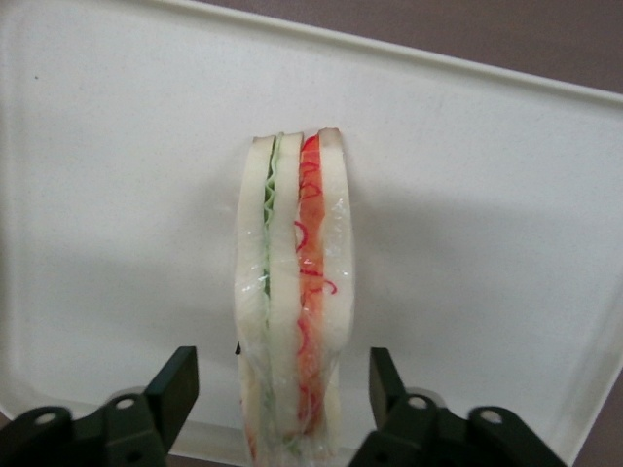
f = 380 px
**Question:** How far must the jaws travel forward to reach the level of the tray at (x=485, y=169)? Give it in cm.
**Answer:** 5.2

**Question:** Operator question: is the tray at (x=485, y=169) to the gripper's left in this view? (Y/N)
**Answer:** N

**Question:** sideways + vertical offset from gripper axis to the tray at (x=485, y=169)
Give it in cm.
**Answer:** right by 10.4, then up by 8.2

